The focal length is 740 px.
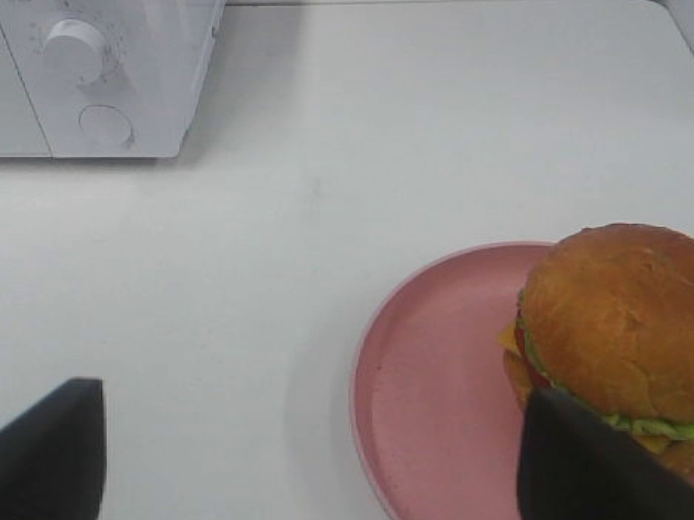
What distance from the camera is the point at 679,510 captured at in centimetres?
8.7

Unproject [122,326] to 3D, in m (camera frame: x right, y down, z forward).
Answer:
(-0.136, 0.040, 0.447)

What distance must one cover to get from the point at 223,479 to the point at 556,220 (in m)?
0.27

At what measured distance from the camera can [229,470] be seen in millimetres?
382

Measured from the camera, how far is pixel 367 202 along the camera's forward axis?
518 millimetres

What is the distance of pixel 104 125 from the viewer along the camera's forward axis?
0.51 metres

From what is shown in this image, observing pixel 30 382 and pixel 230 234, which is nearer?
pixel 30 382

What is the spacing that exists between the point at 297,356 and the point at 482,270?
12.1 cm

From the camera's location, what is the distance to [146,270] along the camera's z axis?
478 millimetres

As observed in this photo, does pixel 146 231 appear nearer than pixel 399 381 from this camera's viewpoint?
No

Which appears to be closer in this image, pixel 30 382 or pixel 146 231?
pixel 30 382

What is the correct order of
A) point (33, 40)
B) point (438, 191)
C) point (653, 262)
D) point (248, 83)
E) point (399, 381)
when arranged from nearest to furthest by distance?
1. point (653, 262)
2. point (399, 381)
3. point (33, 40)
4. point (438, 191)
5. point (248, 83)

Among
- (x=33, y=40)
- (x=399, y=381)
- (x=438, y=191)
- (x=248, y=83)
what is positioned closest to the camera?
(x=399, y=381)

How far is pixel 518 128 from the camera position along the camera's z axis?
57.1cm

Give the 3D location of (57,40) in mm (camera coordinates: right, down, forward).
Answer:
(-175, -133, 443)

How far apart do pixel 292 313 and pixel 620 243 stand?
0.20 meters

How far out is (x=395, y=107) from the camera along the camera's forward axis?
59.4cm

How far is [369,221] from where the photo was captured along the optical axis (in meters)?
0.50

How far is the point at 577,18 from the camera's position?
0.68 metres

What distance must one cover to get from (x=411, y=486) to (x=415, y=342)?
8.5 centimetres

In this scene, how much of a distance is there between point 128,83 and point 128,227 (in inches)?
3.81

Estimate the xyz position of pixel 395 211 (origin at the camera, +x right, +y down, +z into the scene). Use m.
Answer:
(0.033, -0.034, 0.511)

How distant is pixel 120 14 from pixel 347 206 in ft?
0.63
